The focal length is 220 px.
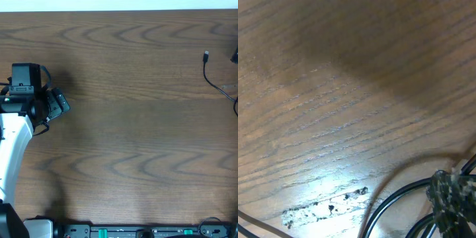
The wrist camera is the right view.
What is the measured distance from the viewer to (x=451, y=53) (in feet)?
0.478

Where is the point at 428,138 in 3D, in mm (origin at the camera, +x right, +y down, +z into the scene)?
(47, 13, 155)

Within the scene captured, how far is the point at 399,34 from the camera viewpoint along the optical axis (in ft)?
0.472

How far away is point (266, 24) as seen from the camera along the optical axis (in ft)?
0.475

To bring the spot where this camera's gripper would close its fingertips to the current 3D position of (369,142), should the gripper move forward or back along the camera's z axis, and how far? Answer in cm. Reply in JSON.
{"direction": "forward", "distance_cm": 6.3}

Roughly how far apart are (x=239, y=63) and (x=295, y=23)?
5.3 cm

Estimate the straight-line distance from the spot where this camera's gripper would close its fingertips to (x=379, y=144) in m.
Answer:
0.073

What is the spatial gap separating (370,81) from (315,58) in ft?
0.137

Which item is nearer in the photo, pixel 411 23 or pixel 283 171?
pixel 411 23

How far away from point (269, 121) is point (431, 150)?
118 mm

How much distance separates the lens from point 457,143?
0.155m

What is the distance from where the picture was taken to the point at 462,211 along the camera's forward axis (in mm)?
82

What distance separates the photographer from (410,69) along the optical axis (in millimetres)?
148

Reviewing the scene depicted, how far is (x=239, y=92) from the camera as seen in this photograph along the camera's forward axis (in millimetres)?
154

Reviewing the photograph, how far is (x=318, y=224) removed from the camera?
17.0cm

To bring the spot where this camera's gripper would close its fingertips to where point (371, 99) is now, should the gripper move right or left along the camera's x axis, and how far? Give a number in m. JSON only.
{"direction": "right", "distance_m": 0.027}

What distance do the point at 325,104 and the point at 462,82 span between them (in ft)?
0.294

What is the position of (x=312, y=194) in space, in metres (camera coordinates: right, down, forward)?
(-0.035, 0.060, 0.165)

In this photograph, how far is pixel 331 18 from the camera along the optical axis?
143mm

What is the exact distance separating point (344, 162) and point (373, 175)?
0.023 metres

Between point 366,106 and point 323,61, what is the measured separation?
0.044 metres

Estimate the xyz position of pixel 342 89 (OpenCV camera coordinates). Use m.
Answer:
(-0.011, -0.021, 0.151)

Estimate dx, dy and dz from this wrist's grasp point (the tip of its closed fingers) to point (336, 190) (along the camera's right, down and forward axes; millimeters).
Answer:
(2, 20, 71)
